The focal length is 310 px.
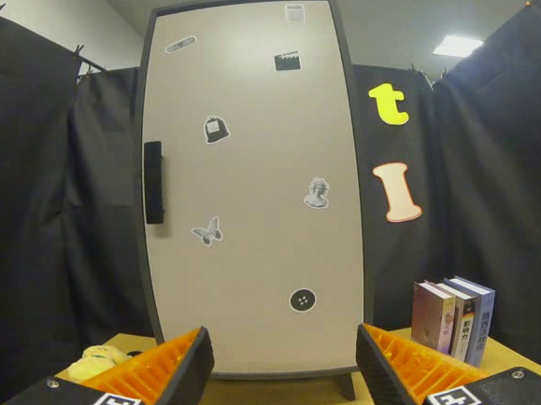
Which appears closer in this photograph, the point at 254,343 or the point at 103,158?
the point at 254,343

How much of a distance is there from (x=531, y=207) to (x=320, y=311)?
0.83 meters

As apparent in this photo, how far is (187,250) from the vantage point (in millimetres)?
430

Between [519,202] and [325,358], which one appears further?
[519,202]

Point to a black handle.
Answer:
[154,182]

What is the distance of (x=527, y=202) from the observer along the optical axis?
2.385 feet

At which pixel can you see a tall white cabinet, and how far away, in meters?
(252, 190), 0.433 meters

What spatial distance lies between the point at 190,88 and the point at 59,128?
107.8 cm

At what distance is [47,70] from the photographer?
102.2 cm

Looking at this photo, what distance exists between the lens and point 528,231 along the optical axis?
0.71m

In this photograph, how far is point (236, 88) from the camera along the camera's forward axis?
452mm

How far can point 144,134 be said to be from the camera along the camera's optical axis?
452 millimetres

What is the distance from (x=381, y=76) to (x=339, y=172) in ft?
3.80

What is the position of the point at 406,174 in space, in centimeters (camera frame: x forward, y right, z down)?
(117.9, 56.5, -13.6)

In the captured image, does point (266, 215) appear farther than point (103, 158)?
No

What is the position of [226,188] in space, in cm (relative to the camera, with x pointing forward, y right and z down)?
(43.6, -6.3, -2.2)

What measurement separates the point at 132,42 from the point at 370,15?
7.118 ft

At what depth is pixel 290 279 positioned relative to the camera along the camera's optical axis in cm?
41.8

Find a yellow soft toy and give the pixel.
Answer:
(96,362)

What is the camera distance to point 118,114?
1.28 m
